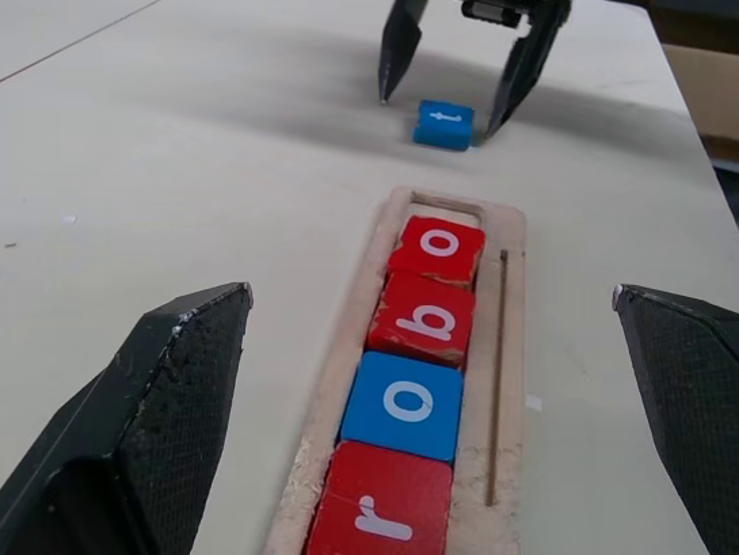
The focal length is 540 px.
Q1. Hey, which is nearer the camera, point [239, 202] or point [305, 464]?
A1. point [305, 464]

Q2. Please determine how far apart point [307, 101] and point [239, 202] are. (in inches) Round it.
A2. 4

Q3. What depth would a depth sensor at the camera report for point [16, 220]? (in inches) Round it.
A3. 8

